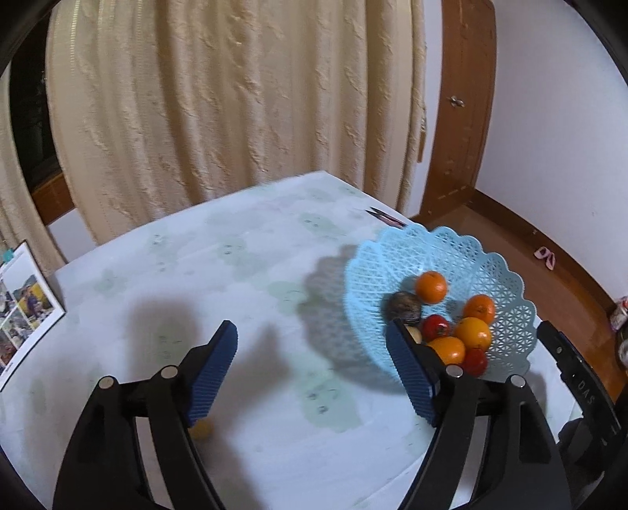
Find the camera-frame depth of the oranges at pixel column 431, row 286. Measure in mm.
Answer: Maybe 234 mm.
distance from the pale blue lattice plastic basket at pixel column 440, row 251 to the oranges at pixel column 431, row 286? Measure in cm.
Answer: The distance is about 6.6 cm.
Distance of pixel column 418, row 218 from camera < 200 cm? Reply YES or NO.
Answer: YES
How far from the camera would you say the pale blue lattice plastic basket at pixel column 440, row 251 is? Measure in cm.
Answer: Somewhere near 27.5 cm.
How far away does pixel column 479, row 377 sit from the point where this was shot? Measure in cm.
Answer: Its depth is about 16.1 cm.
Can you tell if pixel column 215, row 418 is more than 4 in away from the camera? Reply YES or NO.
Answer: YES
